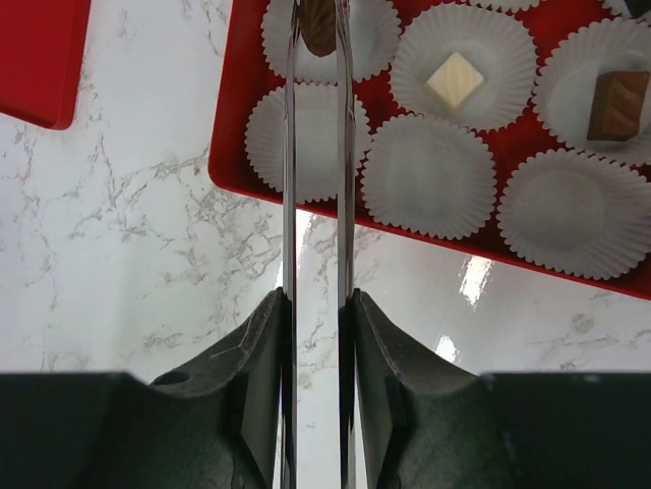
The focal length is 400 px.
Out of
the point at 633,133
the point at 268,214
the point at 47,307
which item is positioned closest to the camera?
the point at 633,133

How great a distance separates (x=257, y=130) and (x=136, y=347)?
0.214m

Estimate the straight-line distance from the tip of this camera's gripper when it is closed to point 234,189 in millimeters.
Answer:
100

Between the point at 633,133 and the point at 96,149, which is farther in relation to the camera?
the point at 96,149

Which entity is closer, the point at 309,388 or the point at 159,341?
the point at 309,388

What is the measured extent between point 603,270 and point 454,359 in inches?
4.20

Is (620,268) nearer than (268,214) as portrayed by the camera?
Yes

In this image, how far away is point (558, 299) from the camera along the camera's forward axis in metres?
0.250

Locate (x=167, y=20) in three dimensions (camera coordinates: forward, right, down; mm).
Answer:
(281, -111, -160)

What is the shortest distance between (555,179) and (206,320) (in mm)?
261

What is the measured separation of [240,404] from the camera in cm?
6.7

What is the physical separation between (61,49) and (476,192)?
1.055ft

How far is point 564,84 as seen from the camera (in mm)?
218

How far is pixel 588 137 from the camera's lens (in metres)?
0.224

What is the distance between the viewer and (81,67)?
303mm

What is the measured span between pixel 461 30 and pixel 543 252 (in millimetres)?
136

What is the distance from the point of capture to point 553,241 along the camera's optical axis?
23.9 cm

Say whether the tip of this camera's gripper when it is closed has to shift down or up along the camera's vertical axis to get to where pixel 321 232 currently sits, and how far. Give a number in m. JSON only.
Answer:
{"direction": "up", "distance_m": 0.030}

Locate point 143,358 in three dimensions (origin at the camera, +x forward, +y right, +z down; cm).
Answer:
(33.5, -15.2, 9.5)

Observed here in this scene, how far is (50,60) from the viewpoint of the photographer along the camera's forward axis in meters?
0.306

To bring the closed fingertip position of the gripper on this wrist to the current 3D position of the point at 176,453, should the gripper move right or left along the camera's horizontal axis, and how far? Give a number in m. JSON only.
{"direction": "left", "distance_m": 0.016}

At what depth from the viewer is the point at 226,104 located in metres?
0.223

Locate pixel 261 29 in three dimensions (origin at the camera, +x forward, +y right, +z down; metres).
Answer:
(0.237, -0.037, -0.130)

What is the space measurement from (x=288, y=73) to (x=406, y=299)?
164 mm

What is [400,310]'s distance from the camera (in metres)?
0.276

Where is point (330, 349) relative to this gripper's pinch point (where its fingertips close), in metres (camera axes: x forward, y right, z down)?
(0.144, 0.007, 0.056)

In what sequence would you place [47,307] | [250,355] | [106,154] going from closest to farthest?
[250,355] → [106,154] → [47,307]
